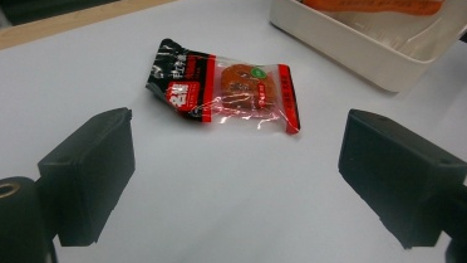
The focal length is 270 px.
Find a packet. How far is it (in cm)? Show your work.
Pixel: (216, 89)
Edges: (151, 73), (295, 104)
Size in the image = √((295 - 151)² + (104 - 73)²) = 147 px
Actual size ≈ 15.4 cm
Distance from the camera = focal length · actual size / size in the image = 270 · 15.4 / 147 = 28.3 cm
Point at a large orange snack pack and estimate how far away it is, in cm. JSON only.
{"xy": [412, 0], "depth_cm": 34.3}
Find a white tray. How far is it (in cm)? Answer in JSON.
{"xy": [379, 50], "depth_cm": 30.8}
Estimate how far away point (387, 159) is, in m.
0.079
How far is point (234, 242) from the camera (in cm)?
19.6
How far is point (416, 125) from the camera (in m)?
0.308
